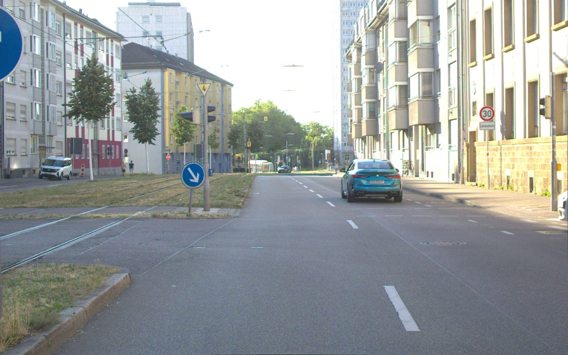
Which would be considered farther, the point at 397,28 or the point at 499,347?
the point at 397,28

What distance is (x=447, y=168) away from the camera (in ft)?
172

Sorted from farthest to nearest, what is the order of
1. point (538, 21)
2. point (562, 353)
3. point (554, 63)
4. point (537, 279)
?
point (538, 21)
point (554, 63)
point (537, 279)
point (562, 353)

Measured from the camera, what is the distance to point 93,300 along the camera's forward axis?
9631 mm

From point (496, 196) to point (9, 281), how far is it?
24.3m

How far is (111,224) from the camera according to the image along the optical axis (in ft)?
71.2

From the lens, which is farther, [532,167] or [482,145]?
[482,145]

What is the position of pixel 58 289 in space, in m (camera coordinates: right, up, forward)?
(-2.28, -1.17, 10.35)

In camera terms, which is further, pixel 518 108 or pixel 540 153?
pixel 518 108

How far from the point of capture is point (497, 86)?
41104 millimetres

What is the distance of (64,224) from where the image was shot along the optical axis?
854 inches

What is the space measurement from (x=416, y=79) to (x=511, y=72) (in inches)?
966

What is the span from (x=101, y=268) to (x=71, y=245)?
4584 millimetres

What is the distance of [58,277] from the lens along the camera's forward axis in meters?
11.6

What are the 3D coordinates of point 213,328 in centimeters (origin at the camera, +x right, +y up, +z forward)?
(-60, -133, 881)

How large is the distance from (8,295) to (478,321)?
15.4 feet

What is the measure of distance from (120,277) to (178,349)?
149 inches

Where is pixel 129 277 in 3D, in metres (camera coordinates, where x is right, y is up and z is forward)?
(-1.73, -1.16, 11.43)

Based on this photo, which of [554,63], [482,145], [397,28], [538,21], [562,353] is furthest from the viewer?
[397,28]

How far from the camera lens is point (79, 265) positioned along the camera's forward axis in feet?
43.2

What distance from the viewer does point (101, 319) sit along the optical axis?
9.31 meters

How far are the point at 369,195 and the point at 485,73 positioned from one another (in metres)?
13.3

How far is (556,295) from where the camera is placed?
11152mm
